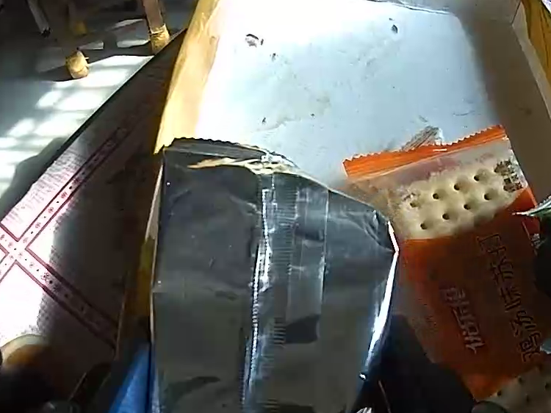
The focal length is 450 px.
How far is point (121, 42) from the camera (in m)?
1.444
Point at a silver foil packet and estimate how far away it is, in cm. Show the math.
Pixel: (272, 277)
Endpoints: (151, 290), (388, 314)
Size in pixels = √((388 - 151)² + (314 - 290)²) = 238 px
Real size ≈ 5.7 cm
Distance from the camera = focal length · real size / size in pixels = 450 · 5.7 / 238 = 10.8 cm
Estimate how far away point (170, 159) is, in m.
0.130
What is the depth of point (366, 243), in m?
0.109
